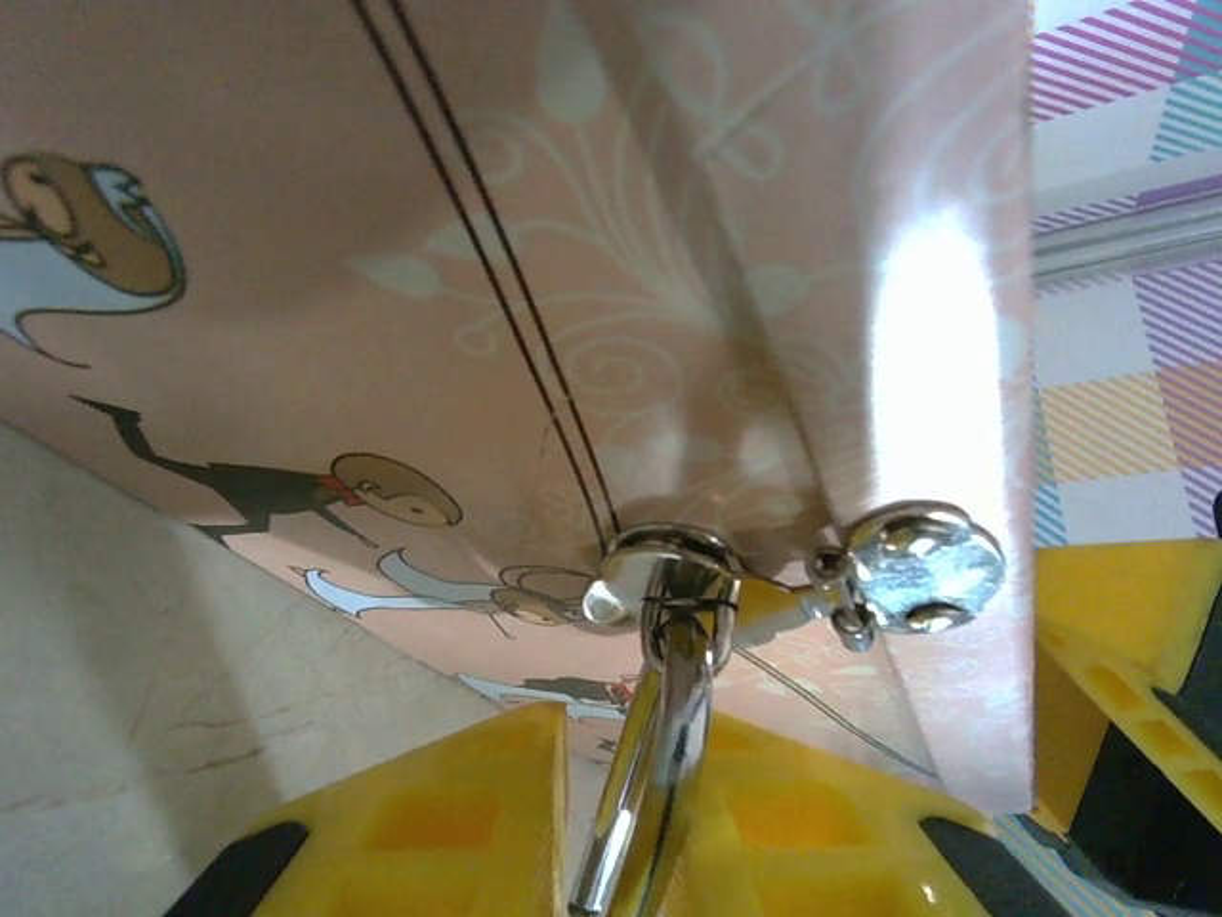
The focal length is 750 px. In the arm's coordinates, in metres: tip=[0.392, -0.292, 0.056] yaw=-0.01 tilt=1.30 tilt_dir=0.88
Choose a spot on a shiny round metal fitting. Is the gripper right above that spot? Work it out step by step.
Shiny round metal fitting: at (927, 570)
Where the gripper would land: (372, 749)
Offset right in the image ≈ -0.019 m (measured in the arm's xy plane; from this camera angle, the point appears right of the landing spot)
Offset up in the image ≈ 0.014 m
Image right, in the arm's axes = (cos(yaw), sin(yaw)) = (cos(-0.01), sin(-0.01)) = (1.000, -0.010)
Image up, in the arm's axes = (-sin(yaw), cos(yaw)) = (0.010, 1.000)
Move = offset right * image right + offset up * image up = -0.019 * (1.000, -0.010) + 0.014 * (0.010, 1.000) = (-0.019, 0.014) m
New position = tip + move = (0.392, -0.292) + (-0.019, 0.014) = (0.373, -0.278) m
Distance to move = sqrt((-0.019)^2 + 0.014^2) = 0.024 m
Lined up (within 0.02 m)? 0.024 >= 0.02, so no
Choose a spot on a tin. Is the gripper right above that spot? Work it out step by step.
Tin: at (382, 230)
Where the gripper would land: (372, 749)
Offset right in the image ≈ -0.061 m
Offset up in the image ≈ 0.028 m
Image right, in the arm's axes = (cos(yaw), sin(yaw)) = (cos(-0.01), sin(-0.01)) = (1.000, -0.010)
Image up, in the arm's axes = (-sin(yaw), cos(yaw)) = (0.010, 1.000)
Move = offset right * image right + offset up * image up = -0.061 * (1.000, -0.010) + 0.028 * (0.010, 1.000) = (-0.061, 0.029) m
New position = tip + move = (0.392, -0.292) + (-0.061, 0.029) = (0.331, -0.263) m
Distance to move = sqrt((-0.061)^2 + 0.029^2) = 0.068 m
Lined up (within 0.02 m)? 0.068 >= 0.02, so no
